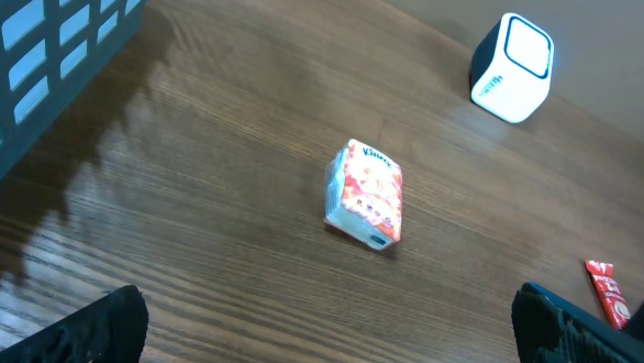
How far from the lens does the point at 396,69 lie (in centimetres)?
43.7

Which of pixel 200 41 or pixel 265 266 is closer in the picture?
pixel 265 266

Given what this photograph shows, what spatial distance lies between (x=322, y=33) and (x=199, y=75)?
17.8 cm

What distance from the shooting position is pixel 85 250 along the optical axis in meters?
0.194

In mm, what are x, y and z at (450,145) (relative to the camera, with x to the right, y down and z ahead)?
(142, -40, 391)

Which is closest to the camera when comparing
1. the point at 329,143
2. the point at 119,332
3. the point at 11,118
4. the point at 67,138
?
the point at 119,332

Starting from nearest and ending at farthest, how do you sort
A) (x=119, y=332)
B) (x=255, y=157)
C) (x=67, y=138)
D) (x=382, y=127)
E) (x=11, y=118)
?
(x=119, y=332) < (x=11, y=118) < (x=67, y=138) < (x=255, y=157) < (x=382, y=127)

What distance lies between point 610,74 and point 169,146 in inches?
27.15

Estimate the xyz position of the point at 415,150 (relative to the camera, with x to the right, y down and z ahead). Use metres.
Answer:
(0.096, -0.032, 0.361)

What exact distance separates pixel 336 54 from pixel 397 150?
0.139 meters

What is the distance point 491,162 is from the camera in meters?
0.407

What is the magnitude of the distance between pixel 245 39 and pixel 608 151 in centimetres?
59.9

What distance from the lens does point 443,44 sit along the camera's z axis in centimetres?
54.2

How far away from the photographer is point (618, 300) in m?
0.336

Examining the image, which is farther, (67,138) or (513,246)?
(513,246)

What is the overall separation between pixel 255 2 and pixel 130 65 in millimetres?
180

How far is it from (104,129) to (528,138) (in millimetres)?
491

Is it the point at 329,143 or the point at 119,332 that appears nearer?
the point at 119,332

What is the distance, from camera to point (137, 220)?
21.4 cm

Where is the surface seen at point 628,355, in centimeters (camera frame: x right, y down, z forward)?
(5.3, 3.0, 6.0)

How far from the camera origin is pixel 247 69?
0.328 m

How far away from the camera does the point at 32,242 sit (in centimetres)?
18.7

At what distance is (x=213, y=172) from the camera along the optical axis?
0.830 ft
